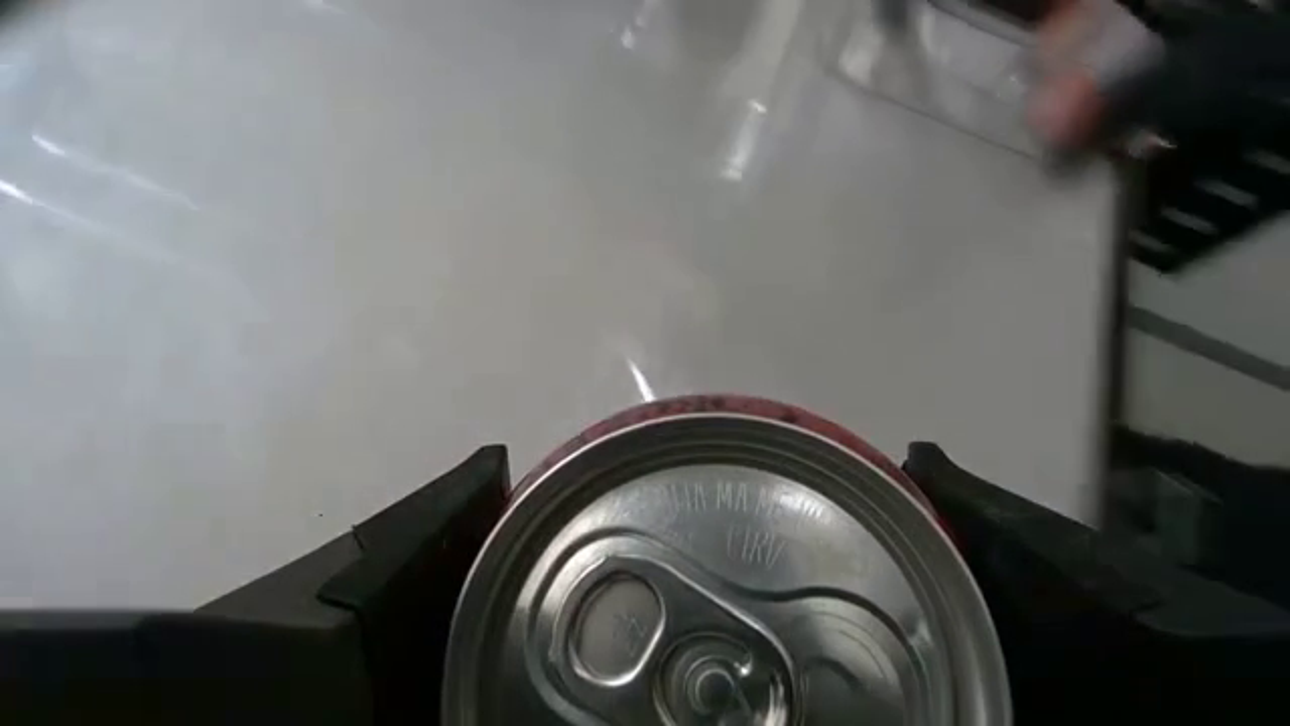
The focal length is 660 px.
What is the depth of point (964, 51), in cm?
53.8
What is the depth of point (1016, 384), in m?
0.423
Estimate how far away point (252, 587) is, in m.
0.062
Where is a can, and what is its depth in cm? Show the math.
Pixel: (718, 581)
Edge pixels: (476, 560), (962, 560)
Size in pixels = 962 - 476 = 486 px
Actual size ≈ 5.2 cm
Depth = focal length · actual size / size in pixels = 660 · 5.2 / 486 = 7.1 cm
